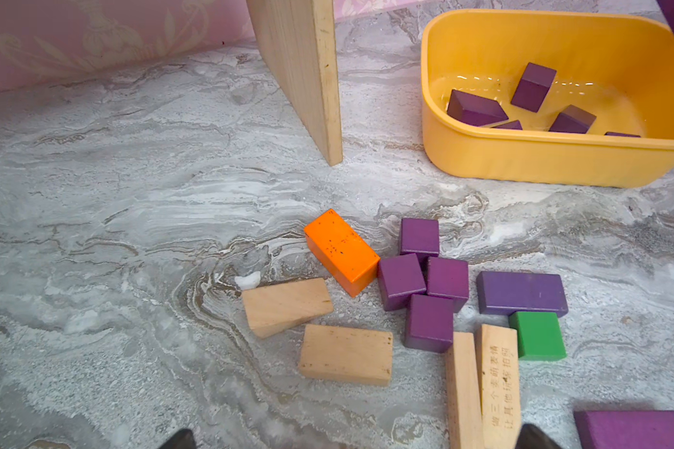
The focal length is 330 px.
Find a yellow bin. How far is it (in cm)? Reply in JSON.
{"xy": [617, 60], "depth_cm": 33.8}
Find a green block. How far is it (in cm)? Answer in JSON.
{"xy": [536, 327], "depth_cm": 23.4}
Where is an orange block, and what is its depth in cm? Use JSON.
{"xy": [350, 259], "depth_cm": 24.4}
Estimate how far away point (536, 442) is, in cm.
8.6
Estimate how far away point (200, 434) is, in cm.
21.8
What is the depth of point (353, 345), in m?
0.21
